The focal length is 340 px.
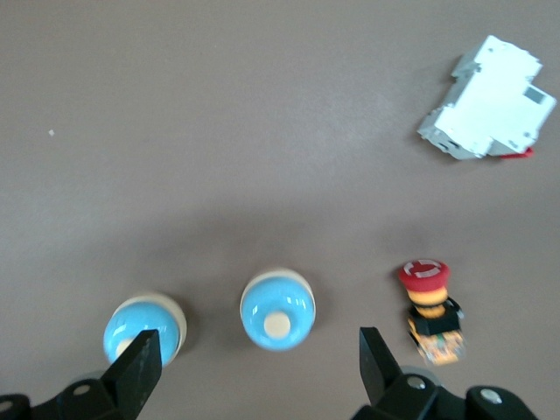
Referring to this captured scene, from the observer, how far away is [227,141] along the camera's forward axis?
0.279 m

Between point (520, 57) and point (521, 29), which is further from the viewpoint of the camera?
point (521, 29)

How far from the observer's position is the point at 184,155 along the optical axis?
281 mm

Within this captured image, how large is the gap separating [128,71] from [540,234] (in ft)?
1.209

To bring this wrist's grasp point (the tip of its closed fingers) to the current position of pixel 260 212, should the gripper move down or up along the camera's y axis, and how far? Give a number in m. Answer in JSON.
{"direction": "up", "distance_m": 0.059}

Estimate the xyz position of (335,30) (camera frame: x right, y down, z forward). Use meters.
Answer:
(0.043, -0.145, 0.268)

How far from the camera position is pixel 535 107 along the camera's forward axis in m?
0.239

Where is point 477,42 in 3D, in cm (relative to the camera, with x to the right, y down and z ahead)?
(15.6, -13.5, 26.7)

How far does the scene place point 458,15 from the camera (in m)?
0.265

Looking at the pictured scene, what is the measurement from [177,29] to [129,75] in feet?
0.176

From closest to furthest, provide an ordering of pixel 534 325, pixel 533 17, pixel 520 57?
pixel 520 57 < pixel 533 17 < pixel 534 325

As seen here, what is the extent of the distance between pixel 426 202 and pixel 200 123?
0.198 meters

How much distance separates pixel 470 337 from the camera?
0.293 meters

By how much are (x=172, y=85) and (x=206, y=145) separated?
5.6 centimetres

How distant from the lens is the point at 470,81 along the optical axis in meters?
0.238

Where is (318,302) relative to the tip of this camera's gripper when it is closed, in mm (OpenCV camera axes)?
(42, 19, 129)

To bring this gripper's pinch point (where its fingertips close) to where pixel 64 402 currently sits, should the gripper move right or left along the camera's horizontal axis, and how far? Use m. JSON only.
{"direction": "left", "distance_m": 0.053}

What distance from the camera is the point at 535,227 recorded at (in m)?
0.281

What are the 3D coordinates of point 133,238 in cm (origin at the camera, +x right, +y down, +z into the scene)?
(-12.7, 2.3, 28.9)

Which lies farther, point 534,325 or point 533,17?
point 534,325

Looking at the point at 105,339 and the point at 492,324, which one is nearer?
the point at 105,339

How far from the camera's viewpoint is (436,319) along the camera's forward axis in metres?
0.264

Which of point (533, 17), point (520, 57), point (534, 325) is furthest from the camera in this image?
point (534, 325)

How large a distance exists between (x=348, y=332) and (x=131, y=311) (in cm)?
18.2

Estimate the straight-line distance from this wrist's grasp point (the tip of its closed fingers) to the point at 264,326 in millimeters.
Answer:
93

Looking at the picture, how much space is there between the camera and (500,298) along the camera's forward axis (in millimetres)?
288

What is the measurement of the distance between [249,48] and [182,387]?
298 millimetres
